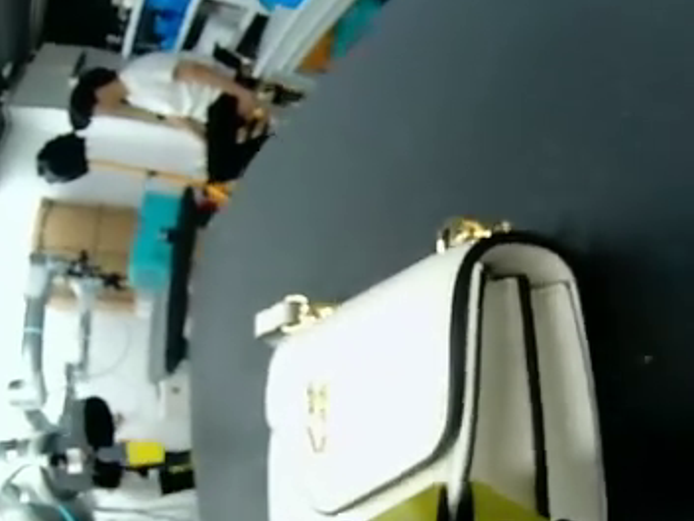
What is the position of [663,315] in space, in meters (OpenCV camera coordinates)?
(0.104, 0.015, 0.109)

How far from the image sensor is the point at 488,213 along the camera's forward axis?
189 millimetres

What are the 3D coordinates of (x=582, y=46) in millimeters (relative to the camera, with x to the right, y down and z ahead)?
(101, -107, 156)

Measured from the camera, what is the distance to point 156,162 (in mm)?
3129

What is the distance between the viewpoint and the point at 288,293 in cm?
38.6

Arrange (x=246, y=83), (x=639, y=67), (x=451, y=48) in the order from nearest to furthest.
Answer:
(x=639, y=67) < (x=451, y=48) < (x=246, y=83)

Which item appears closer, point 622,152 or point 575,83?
point 622,152

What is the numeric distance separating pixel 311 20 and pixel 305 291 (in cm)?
64.3

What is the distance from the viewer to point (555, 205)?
6.18 inches

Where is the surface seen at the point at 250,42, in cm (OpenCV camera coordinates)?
(-81.4, -164.8, 282.0)

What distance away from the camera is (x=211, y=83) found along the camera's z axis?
1786 mm

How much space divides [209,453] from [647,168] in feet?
2.37

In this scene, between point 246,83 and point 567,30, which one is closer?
point 567,30

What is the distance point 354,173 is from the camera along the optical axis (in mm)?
314

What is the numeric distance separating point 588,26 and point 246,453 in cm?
50.7

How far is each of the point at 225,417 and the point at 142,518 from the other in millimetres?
1686

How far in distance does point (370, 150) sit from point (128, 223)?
342.1cm

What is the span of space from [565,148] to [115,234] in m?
3.54

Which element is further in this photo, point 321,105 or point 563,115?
point 321,105

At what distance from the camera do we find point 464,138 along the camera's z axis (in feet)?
0.70

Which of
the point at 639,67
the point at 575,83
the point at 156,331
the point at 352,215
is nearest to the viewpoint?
the point at 639,67

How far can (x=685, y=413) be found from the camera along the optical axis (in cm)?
9.4

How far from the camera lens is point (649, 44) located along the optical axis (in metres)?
0.12
